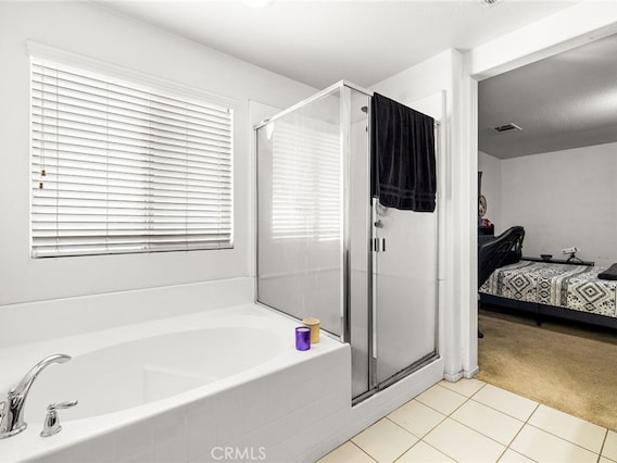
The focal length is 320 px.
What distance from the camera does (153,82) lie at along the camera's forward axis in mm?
2074

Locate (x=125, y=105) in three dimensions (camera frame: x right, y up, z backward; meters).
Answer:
(-1.15, 0.79, -1.98)

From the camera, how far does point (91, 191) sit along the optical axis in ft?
6.09

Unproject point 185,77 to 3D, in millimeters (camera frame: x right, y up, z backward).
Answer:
(-860, 1071, -2210)

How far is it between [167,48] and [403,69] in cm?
182

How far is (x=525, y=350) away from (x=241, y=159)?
307 centimetres

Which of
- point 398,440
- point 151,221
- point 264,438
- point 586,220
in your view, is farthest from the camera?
point 586,220

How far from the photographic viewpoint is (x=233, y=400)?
1.29 metres

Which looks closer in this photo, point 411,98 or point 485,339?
point 411,98

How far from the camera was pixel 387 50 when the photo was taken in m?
2.38

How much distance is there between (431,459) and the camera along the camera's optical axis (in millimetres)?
1589

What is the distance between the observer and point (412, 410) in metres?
2.03

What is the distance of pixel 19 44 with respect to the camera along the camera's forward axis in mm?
1645

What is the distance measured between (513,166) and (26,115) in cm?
701

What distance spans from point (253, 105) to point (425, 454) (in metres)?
2.54

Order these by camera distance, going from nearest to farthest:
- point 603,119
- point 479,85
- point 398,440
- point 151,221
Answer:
point 398,440
point 151,221
point 479,85
point 603,119

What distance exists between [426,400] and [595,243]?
202 inches

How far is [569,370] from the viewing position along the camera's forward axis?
2.59 meters

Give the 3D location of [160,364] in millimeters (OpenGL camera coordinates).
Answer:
(-874, -783, -1866)

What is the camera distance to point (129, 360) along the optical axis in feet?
5.81

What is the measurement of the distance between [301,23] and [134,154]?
4.45ft

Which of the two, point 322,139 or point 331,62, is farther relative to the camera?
point 331,62
